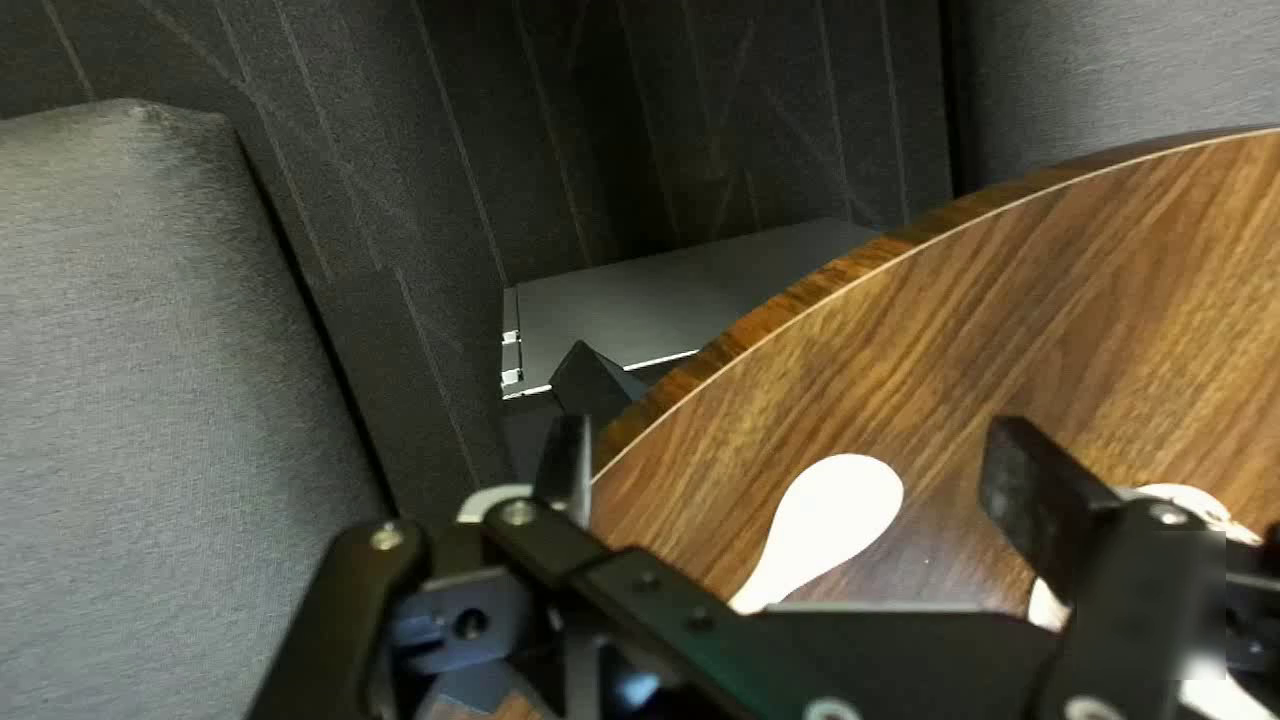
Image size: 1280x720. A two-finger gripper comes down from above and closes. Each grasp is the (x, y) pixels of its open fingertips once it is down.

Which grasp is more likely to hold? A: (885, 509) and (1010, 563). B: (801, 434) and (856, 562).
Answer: B

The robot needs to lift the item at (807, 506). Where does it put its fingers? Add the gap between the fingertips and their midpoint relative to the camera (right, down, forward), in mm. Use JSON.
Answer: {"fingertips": [[743, 489], [877, 557]], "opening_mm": 59, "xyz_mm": [56, 54, 247]}

